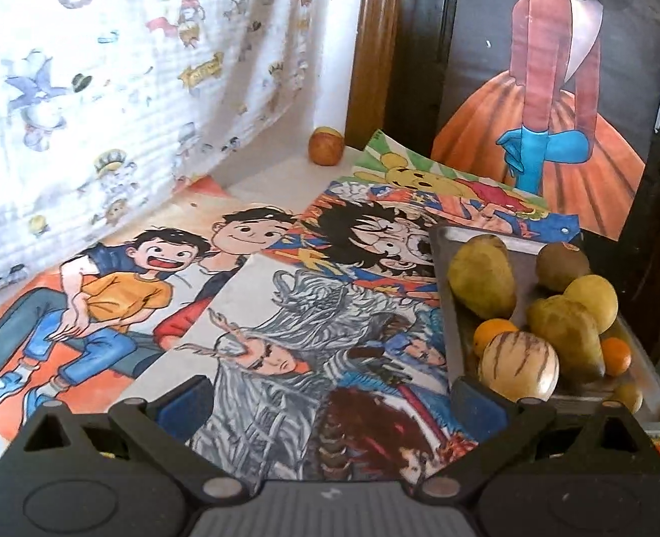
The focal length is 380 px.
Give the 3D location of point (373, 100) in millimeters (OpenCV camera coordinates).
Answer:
(85, -329, 679)

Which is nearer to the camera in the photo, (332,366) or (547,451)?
(547,451)

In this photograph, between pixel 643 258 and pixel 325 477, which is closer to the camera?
pixel 325 477

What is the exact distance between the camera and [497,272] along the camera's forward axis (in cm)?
27.1

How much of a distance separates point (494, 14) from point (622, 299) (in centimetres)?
88.3

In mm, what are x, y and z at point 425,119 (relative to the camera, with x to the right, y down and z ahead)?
(237, -375, 863)

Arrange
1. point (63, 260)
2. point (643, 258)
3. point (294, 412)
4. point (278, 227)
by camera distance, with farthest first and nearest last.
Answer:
point (643, 258)
point (278, 227)
point (63, 260)
point (294, 412)

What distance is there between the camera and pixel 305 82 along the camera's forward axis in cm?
63.5

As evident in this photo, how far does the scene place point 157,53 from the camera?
0.255 m

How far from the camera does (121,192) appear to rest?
0.903ft

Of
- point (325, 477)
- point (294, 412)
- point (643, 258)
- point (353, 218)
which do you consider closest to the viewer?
point (325, 477)

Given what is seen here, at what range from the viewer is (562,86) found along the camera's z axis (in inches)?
27.77

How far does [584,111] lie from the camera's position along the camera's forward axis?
0.711 metres

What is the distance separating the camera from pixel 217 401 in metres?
0.184

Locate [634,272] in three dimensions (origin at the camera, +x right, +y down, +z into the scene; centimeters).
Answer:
(90.1, -0.3, 83.5)

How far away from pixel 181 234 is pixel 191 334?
0.155 m

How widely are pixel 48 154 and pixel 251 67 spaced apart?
0.306 metres

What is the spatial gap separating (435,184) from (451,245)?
0.256m

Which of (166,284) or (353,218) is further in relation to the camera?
(353,218)

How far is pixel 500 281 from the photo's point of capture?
269 mm

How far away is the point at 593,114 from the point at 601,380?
808 millimetres

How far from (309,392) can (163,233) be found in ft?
0.776

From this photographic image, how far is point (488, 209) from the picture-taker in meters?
0.480
